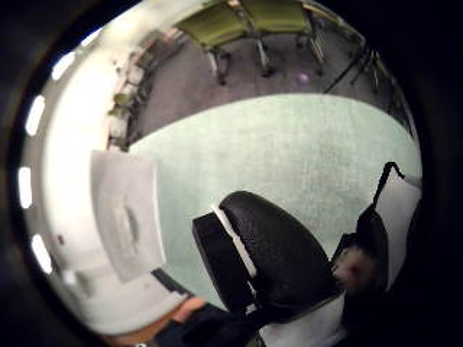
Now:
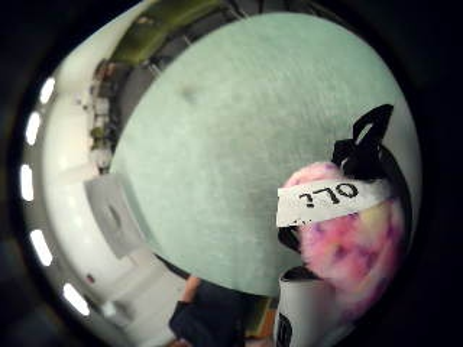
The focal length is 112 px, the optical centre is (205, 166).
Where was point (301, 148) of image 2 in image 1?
moved
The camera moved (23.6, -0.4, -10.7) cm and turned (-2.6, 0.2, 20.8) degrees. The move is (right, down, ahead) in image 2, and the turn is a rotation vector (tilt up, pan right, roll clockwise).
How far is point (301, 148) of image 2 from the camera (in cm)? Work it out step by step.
Same point in image 1: it moved, so can't triangulate
Depth ≈ 8.7 cm
